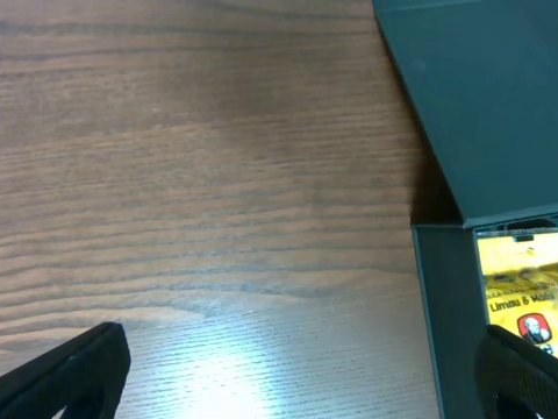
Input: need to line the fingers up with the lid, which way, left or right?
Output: right
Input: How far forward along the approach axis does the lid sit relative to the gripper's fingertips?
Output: 7.9 in
